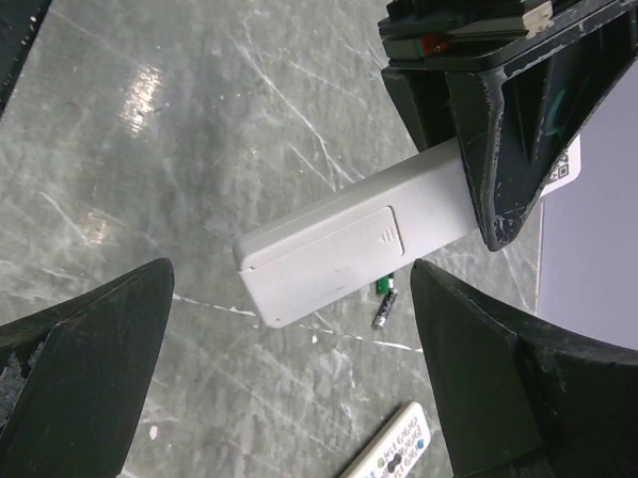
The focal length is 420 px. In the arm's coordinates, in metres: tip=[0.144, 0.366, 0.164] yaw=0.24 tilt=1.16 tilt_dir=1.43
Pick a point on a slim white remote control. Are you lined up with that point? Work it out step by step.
Slim white remote control: at (399, 445)
Going straight down, the gripper lands at: (282, 271)
Error right in the picture ≈ 0.235 m
Error up in the picture ≈ -0.154 m
Picture right, in the arm's axes = (cos(yaw), sin(yaw)) = (cos(0.24), sin(0.24)) = (0.971, 0.238)
Picture up, in the arm's axes = (-sin(yaw), cos(yaw)) = (-0.238, 0.971)
Move = error right · picture right + error up · picture up = 0.235 · (0.971, 0.238) + (-0.154) · (-0.238, 0.971) = (0.265, -0.094) m
Target = tip + move = (0.144, 0.366) + (0.265, -0.094) = (0.409, 0.272) m
Length of the move = √(0.265² + (-0.094)²) = 0.281 m
Lined up (within 0.02 m)? 0.281 ≥ 0.02, so no
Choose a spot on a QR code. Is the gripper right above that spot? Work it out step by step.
QR code: at (560, 171)
Going straight down, the gripper lands at: (282, 271)
Error right in the picture ≈ 0.100 m
Error up in the picture ≈ 0.042 m
Picture right, in the arm's axes = (cos(yaw), sin(yaw)) = (cos(0.24), sin(0.24)) = (0.971, 0.238)
Picture up, in the arm's axes = (-sin(yaw), cos(yaw)) = (-0.238, 0.971)
Move = error right · picture right + error up · picture up = 0.100 · (0.971, 0.238) + 0.042 · (-0.238, 0.971) = (0.087, 0.065) m
Target = tip + move = (0.144, 0.366) + (0.087, 0.065) = (0.231, 0.431) m
Length of the move = √(0.087² + 0.065²) = 0.109 m
Lined up (within 0.02 m)? 0.109 ≥ 0.02, so no
